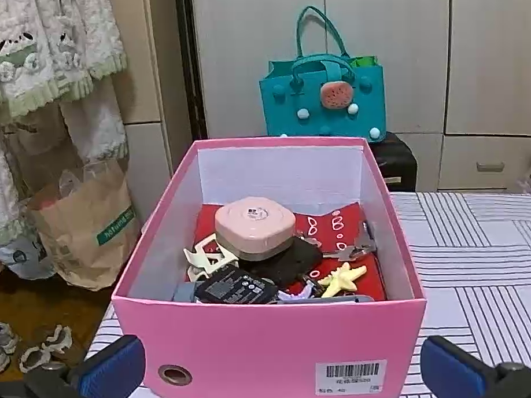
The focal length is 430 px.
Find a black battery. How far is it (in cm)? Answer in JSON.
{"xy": [235, 291], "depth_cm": 39.2}
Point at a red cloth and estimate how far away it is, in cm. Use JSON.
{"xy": [331, 229], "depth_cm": 50.0}
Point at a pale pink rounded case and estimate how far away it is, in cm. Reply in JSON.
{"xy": [254, 226], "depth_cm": 42.3}
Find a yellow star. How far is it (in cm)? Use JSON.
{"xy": [345, 278], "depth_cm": 39.0}
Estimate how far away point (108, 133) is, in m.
1.291
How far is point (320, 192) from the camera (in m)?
0.528
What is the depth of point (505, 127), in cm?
120.5
